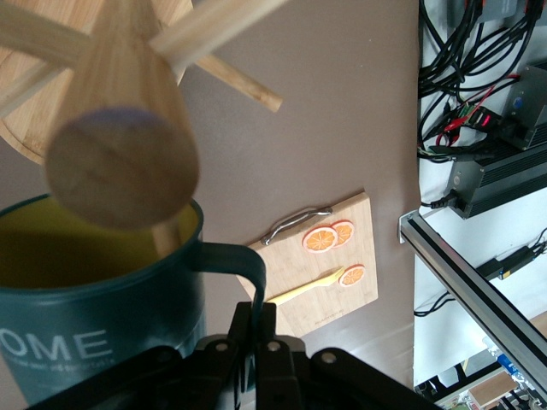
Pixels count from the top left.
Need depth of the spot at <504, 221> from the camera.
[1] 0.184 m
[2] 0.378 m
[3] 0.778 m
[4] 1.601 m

[3]

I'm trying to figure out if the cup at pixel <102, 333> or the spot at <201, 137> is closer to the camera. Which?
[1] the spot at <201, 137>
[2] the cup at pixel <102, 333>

[2]

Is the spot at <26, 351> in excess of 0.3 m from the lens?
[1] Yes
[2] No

[2]

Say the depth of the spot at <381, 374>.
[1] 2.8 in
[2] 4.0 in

[2]

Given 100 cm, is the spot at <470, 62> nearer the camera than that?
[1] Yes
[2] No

[1]

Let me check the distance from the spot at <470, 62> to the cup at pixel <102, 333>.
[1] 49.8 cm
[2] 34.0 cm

[1]

